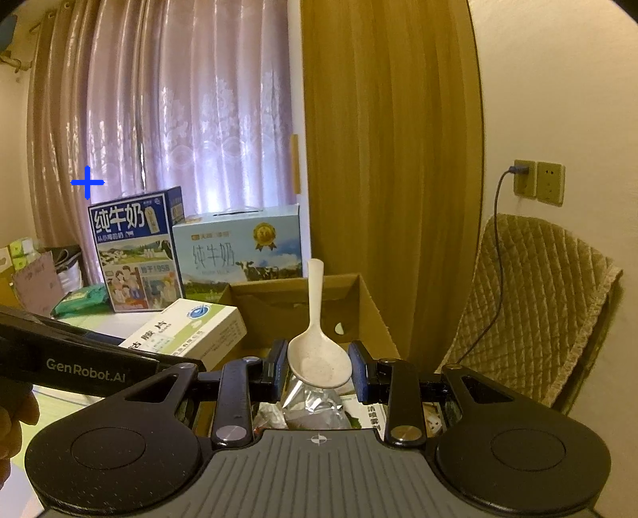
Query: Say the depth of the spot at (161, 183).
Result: Approx. 133.7 centimetres.
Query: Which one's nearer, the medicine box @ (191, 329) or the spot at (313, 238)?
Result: The medicine box @ (191, 329).
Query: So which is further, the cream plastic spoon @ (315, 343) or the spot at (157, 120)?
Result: The spot at (157, 120).
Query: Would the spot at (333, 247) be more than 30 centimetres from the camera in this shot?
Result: Yes.
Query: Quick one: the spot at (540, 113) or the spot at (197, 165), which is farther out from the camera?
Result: The spot at (197, 165).
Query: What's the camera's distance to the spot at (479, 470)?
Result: Approx. 4.0 centimetres.
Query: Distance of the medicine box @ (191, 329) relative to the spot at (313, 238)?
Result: Approx. 56.3 centimetres.
